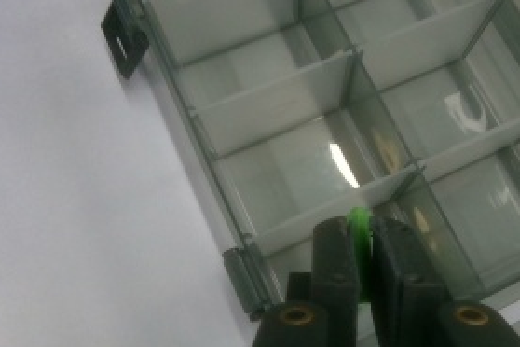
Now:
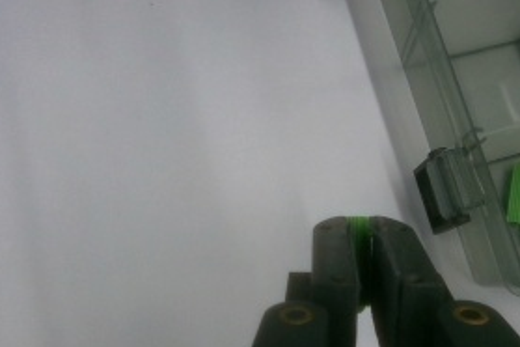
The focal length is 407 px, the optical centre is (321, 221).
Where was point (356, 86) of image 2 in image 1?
[175, 184]
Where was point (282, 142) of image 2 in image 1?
[107, 251]
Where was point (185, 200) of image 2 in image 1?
[14, 326]
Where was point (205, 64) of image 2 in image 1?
[24, 185]
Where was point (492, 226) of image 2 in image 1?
hidden
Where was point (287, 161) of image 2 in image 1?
[114, 269]
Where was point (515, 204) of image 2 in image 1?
hidden
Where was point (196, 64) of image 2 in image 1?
[14, 187]
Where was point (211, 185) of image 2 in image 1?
[39, 307]
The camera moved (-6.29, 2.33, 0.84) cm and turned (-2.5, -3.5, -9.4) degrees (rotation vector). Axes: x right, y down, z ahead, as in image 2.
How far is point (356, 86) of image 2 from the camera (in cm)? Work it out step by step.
Same point in image 1: (175, 184)
Lens distortion: small
Corrected for the turn = (175, 184) rotated by (2.5, 3.5, 9.4) degrees = (211, 146)
Disparity in x = 211 - 356 = -145 px
Pixels from centre = 211 - 321 = -110 px
Depth = (focal length · move right - pixels from centre · move ahead) / disparity = (407 · (-6.29) - (-110) · 0.84) / (-145) = (-2560.03 - (-92.4)) / (-145) = -2467.63 / (-145) = 17.0 cm
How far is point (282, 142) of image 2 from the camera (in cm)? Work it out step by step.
Same point in image 1: (107, 251)
Lens distortion: small
Corrected for the turn = (107, 251) rotated by (2.5, 3.5, 9.4) degrees = (137, 200)
Disparity in x = 137 - 282 = -145 px
Pixels from centre = 137 - 321 = -184 px
Depth = (focal length · move right - pixels from centre · move ahead) / disparity = (407 · (-6.29) - (-184) · 0.84) / (-145) = (-2560.03 - (-154.56)) / (-145) = -2405.47 / (-145) = 16.6 cm
